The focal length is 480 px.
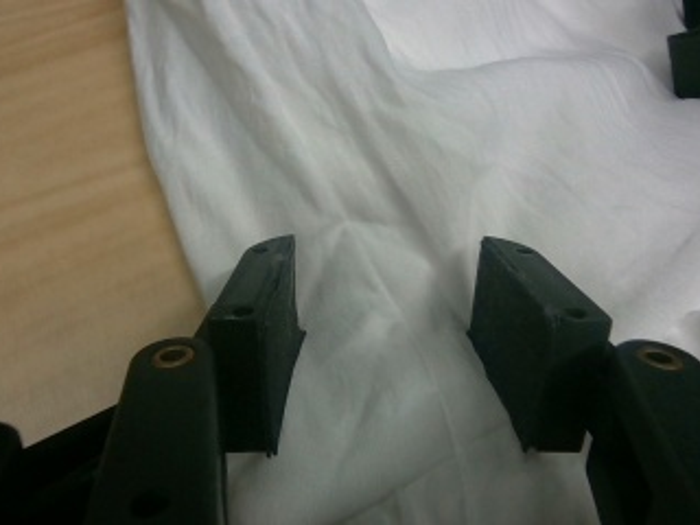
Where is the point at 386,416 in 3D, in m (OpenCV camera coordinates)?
(0.006, 0.028, 0.086)

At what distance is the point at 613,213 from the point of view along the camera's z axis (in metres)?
0.13

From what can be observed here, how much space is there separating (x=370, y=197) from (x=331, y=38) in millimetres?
65

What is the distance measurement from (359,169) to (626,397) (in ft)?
0.27

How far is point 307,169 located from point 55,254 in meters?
0.07

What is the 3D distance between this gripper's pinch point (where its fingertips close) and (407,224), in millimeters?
18

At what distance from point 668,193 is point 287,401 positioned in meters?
0.12

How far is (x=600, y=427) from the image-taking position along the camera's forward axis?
0.07 metres

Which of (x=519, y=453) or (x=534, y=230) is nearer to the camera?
(x=519, y=453)

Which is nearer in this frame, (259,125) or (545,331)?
(545,331)

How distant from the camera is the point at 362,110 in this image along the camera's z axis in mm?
136

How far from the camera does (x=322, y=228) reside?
0.362ft

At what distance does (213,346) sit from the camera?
73mm

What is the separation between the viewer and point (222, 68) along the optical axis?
0.14 metres

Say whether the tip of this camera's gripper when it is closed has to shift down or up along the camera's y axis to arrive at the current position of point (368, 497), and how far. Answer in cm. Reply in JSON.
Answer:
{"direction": "down", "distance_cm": 3.3}

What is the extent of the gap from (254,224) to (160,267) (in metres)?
0.03

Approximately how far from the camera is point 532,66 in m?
0.17

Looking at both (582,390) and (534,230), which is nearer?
(582,390)

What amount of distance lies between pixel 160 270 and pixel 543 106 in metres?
0.13

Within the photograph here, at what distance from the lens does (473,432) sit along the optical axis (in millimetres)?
87

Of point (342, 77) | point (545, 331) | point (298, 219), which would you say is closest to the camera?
point (545, 331)

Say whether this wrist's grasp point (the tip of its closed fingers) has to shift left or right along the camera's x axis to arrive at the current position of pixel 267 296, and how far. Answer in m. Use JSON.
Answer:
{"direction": "left", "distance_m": 0.022}

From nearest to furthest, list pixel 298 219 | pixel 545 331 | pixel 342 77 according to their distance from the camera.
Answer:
pixel 545 331, pixel 298 219, pixel 342 77

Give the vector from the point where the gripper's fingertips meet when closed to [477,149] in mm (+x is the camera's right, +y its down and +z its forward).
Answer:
(28, -39, 21)

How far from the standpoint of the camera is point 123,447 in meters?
0.05

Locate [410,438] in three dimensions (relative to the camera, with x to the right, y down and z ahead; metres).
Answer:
(0.011, 0.032, 0.085)

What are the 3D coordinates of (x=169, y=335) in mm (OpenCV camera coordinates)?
(-41, 17, 107)
